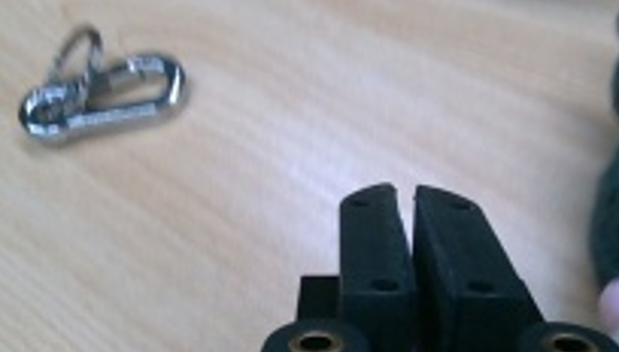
> Tell me how far into the scene the spot at (x=593, y=162) sits, measured from the camera.
The distance from the camera to the spot at (x=593, y=162) comes out to 6.7 inches.
> How far from the camera would you say the spot at (x=359, y=168) is?
The camera is separated from the spot at (x=359, y=168) by 7.0 inches.
> Camera-to-spot at (x=189, y=71) range?
The estimated depth of the spot at (x=189, y=71) from the camera is 8.3 inches.
> Tell me how much more distant the spot at (x=578, y=7) is than the spot at (x=395, y=207).
From the camera, the spot at (x=578, y=7) is more distant than the spot at (x=395, y=207) by 4.2 inches.
> Work out which of the spot at (x=599, y=147) and the spot at (x=183, y=71) is closer to the camera.
Comparing the spot at (x=599, y=147) and the spot at (x=183, y=71), the smaller distance from the camera belongs to the spot at (x=599, y=147).
> How far apart are the spot at (x=189, y=71) and the spot at (x=578, y=7) in real space, point to point?
From the spot at (x=189, y=71) to the spot at (x=578, y=7) it is 4.9 inches.
> I'm wondering how far the spot at (x=599, y=147) is from the spot at (x=395, y=207).
The 3D distance between the spot at (x=395, y=207) and the spot at (x=599, y=147) comes to 3.9 inches.
